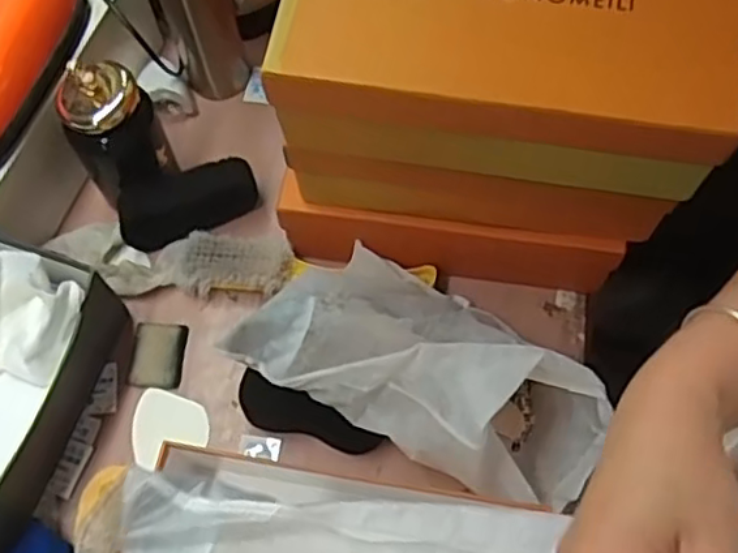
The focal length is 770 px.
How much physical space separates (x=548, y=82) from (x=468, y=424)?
30.3 centimetres

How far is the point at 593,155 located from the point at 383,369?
0.721ft

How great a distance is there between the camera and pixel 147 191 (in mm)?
701

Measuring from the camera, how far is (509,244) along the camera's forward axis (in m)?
0.64

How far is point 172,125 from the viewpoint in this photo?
2.571 feet

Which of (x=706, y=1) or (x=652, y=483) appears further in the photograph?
(x=706, y=1)

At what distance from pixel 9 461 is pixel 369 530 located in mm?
366

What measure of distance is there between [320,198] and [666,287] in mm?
772

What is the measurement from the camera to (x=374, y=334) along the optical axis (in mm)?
598

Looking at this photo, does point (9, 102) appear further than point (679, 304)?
No

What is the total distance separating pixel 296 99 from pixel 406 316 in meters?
0.21

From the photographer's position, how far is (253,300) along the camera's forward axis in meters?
0.72

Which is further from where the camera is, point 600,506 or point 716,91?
point 716,91

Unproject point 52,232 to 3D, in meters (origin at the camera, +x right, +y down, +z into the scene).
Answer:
(-0.300, -0.041, 0.734)

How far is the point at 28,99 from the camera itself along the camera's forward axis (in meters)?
0.65

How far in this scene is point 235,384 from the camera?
2.213 ft

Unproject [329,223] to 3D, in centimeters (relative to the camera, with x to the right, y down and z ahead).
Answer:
(-3.4, -4.5, 66.5)

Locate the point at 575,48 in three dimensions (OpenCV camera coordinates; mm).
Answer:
(167, -184, 627)

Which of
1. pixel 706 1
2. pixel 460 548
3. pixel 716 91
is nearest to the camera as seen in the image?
pixel 460 548

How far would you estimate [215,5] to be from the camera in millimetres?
722

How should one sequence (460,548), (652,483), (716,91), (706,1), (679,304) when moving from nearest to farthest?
(652,483), (460,548), (706,1), (716,91), (679,304)

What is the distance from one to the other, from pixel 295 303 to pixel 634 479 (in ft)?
1.12

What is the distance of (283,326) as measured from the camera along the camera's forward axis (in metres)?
0.60
